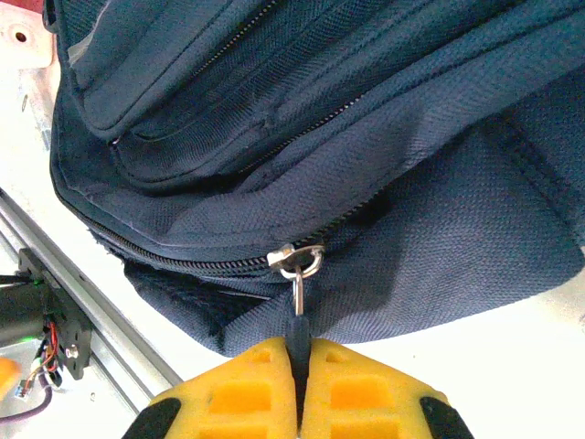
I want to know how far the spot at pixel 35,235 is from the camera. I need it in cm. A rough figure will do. 45 centimetres
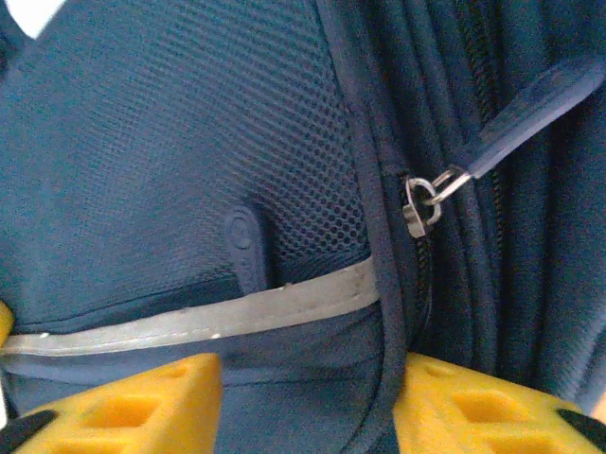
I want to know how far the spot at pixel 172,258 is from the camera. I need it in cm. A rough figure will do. 12 centimetres
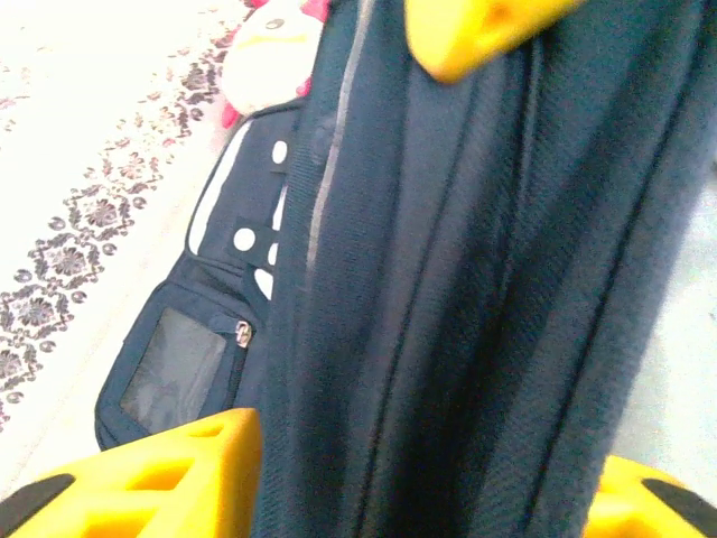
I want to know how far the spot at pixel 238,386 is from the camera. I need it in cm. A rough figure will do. 26 centimetres
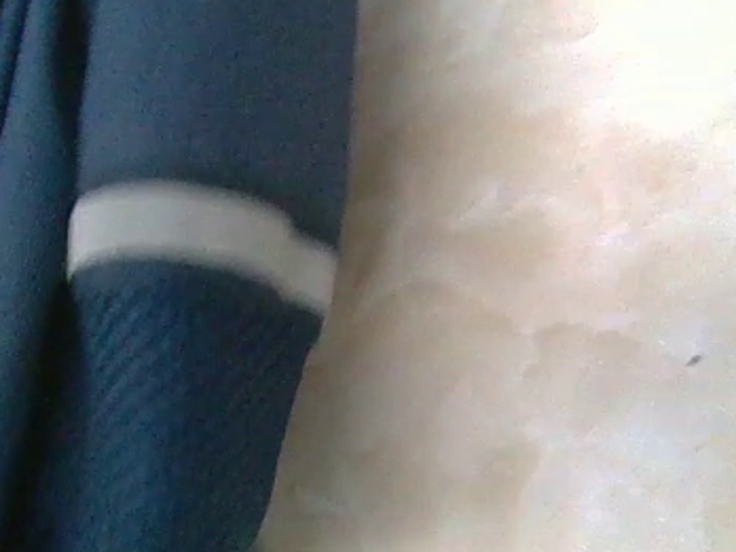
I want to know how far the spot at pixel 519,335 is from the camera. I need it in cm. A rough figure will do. 16 centimetres
